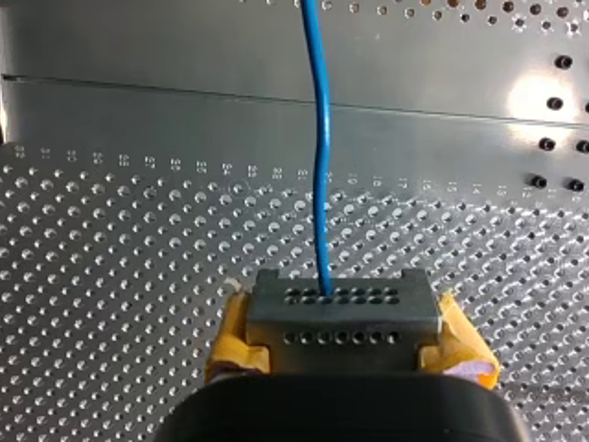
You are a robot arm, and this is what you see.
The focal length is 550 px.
depth of the point at x=510, y=396
Use m.
0.487 m
Work out how far the point at x=245, y=65 is from the camera's viewpoint. Use m.
0.420 m
How far from the camera would you say the point at x=91, y=389 is? Use m.
0.505 m
The point at x=8, y=238 vs the point at x=569, y=69: is the first one farther from the camera?
Yes
Checking: how far is the point at x=418, y=91 from my camera right now? Use m.
0.417 m
Please report the distance between the lens and the point at x=227, y=190. Use m.
0.448 m
